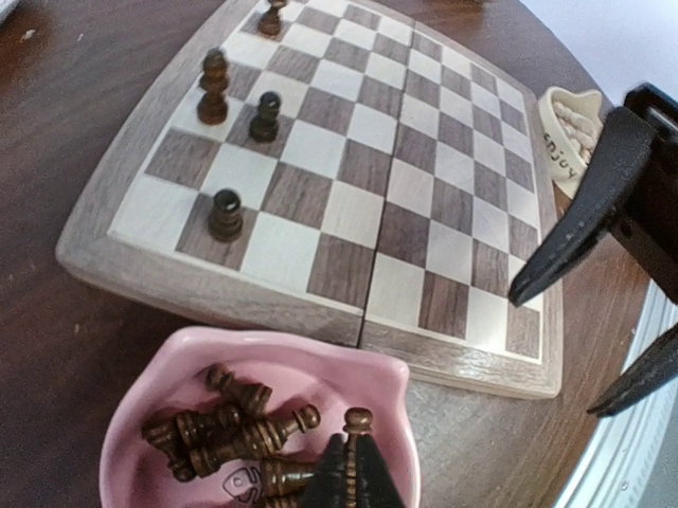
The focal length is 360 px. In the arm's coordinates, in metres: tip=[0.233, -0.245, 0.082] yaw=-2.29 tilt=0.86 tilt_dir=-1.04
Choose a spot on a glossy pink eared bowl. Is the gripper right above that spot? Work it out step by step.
Glossy pink eared bowl: pixel (333, 378)
Going straight down, the gripper lands at: (353, 448)
Error right in the picture ≈ 0.008 m (measured parallel to the ground, though from here the point appears left of the landing spot)
Error up in the picture ≈ 0.023 m
Picture right, in the arm's axes = (cos(yaw), sin(yaw)) = (cos(-2.29), sin(-2.29)) = (-0.659, -0.752)
Picture up, in the arm's axes = (-sin(yaw), cos(yaw)) = (0.752, -0.659)
Move = error right * picture right + error up * picture up = 0.008 * (-0.659, -0.752) + 0.023 * (0.752, -0.659) = (0.012, -0.021) m
Target = tip + move = (0.233, -0.245) + (0.012, -0.021) = (0.245, -0.266) m
Distance to move = sqrt(0.012^2 + (-0.021)^2) = 0.024 m
Lined up (within 0.02 m)? 0.024 >= 0.02, so no
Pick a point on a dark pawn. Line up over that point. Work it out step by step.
Dark pawn: pixel (265, 126)
Going straight down, the gripper lands at: (353, 448)
Error right in the picture ≈ -0.034 m
Error up in the picture ≈ 0.138 m
Picture right, in the arm's axes = (cos(yaw), sin(yaw)) = (cos(-2.29), sin(-2.29)) = (-0.659, -0.752)
Picture up, in the arm's axes = (-sin(yaw), cos(yaw)) = (0.752, -0.659)
Move = error right * picture right + error up * picture up = -0.034 * (-0.659, -0.752) + 0.138 * (0.752, -0.659) = (0.126, -0.065) m
Target = tip + move = (0.233, -0.245) + (0.126, -0.065) = (0.359, -0.310) m
Distance to move = sqrt(0.126^2 + (-0.065)^2) = 0.142 m
Lined up before moving (within 0.02 m)? 0.142 >= 0.02, so no
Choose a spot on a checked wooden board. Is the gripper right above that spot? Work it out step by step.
Checked wooden board: pixel (396, 198)
Going straight down, the gripper lands at: (353, 448)
Error right in the picture ≈ 0.040 m
Error up in the picture ≈ 0.116 m
Picture right, in the arm's axes = (cos(yaw), sin(yaw)) = (cos(-2.29), sin(-2.29)) = (-0.659, -0.752)
Picture up, in the arm's axes = (-sin(yaw), cos(yaw)) = (0.752, -0.659)
Move = error right * picture right + error up * picture up = 0.040 * (-0.659, -0.752) + 0.116 * (0.752, -0.659) = (0.061, -0.107) m
Target = tip + move = (0.233, -0.245) + (0.061, -0.107) = (0.294, -0.352) m
Distance to move = sqrt(0.061^2 + (-0.107)^2) = 0.123 m
Lined up (within 0.02 m)? 0.123 >= 0.02, so no
